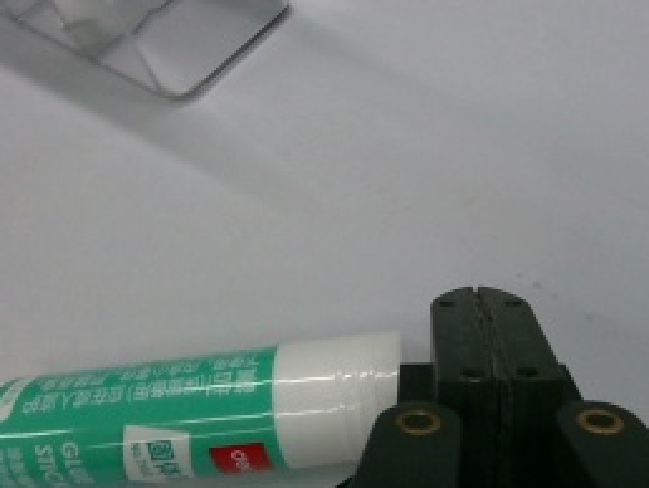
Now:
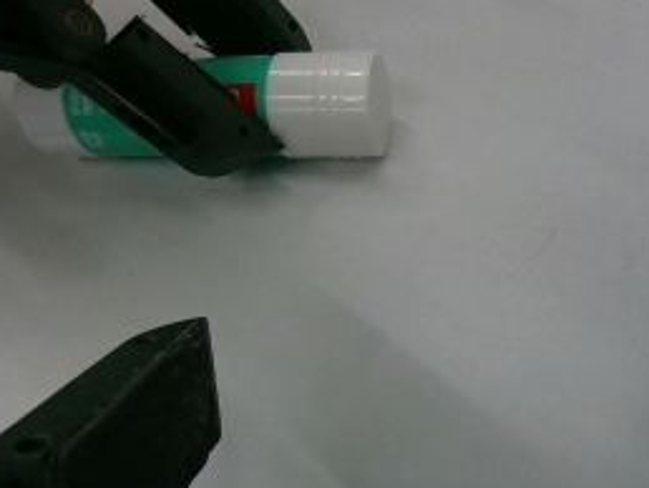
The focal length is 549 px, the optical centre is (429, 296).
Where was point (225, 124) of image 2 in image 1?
moved
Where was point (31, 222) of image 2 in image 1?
out of view
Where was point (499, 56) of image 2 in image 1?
[253, 282]
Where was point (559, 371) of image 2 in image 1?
out of view
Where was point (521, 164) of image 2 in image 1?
hidden
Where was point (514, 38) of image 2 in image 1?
[271, 257]
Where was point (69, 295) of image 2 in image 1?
out of view
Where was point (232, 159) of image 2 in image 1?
moved
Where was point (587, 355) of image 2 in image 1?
out of view
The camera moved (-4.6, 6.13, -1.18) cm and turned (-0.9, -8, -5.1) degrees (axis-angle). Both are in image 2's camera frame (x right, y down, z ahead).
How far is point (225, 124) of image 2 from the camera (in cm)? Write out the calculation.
Same point in image 1: it moved, so can't triangulate
Depth by eye ≈ 12.5 cm
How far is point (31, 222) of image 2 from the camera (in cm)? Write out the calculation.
Same point in image 1: out of view, so can't triangulate
Depth by eye ≈ 15.3 cm
